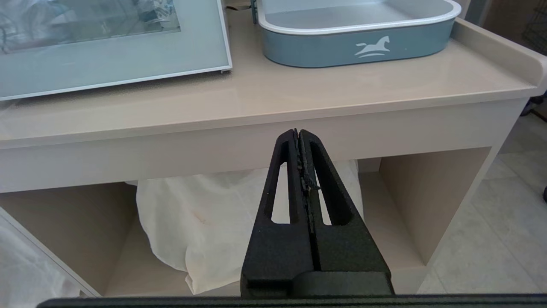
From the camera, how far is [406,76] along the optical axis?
40.2 centimetres

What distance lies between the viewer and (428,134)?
0.404 metres

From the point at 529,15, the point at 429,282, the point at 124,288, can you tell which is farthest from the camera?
the point at 529,15

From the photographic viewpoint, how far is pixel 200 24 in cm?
38.7

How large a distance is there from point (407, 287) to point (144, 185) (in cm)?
72.9

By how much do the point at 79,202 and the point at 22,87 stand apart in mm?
323

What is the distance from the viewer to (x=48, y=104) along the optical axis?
16.31 inches

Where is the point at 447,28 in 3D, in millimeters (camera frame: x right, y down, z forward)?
(270, -199, 434)

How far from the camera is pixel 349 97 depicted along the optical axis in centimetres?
36.9

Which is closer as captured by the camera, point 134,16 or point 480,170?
point 134,16

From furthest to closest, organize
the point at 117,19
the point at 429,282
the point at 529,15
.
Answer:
the point at 529,15 → the point at 429,282 → the point at 117,19

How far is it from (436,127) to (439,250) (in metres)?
0.391

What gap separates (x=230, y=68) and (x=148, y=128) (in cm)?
16.0

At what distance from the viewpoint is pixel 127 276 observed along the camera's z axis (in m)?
0.714

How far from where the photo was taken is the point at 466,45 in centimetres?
46.1

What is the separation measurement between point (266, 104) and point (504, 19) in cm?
193.9

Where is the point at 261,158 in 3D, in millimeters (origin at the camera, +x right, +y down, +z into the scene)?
(-21, 6, 407)

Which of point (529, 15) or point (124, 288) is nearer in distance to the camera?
point (124, 288)

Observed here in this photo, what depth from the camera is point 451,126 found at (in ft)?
1.305

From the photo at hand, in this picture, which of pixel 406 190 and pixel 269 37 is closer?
pixel 269 37

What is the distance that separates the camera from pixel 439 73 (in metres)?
0.404

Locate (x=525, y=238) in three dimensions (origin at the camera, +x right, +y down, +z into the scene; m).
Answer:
(1.030, 0.350, 1.134)

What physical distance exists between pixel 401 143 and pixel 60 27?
19.62 inches
